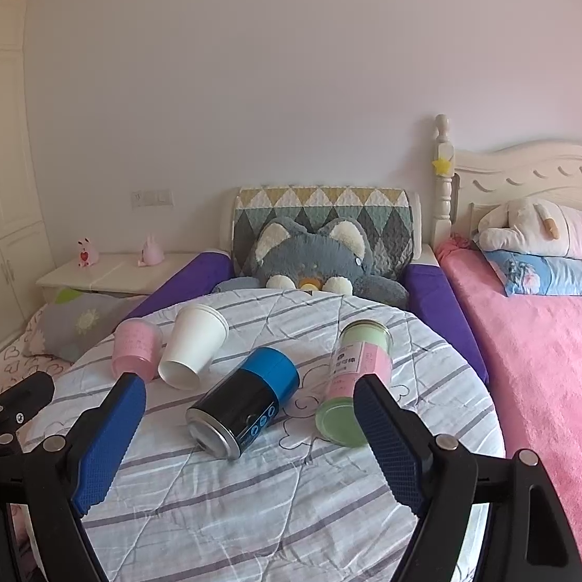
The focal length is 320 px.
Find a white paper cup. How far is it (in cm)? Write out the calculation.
Location: (194, 347)
Endpoints: (169, 384), (212, 308)
Size in pixels = sqrt((212 - 169)^2 + (384 - 308)^2) = 87 px
Physical size: about 10.9 cm
Distance from the camera = focal length * physical size / size in pixels = 320 * 10.9 / 87 = 40.1 cm
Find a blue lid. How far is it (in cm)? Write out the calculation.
Location: (271, 373)
Endpoints: (252, 351), (295, 391)
Size in pixels = sqrt((295 - 252)^2 + (391 - 351)^2) = 59 px
Physical size: about 6.0 cm
Distance from the camera = focal length * physical size / size in pixels = 320 * 6.0 / 59 = 32.5 cm
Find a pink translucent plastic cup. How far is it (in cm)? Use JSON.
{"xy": [135, 349], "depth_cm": 36.8}
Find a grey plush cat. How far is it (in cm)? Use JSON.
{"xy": [317, 260], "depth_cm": 98.8}
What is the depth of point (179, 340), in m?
0.37
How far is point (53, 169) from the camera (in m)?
1.60
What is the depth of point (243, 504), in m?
0.23
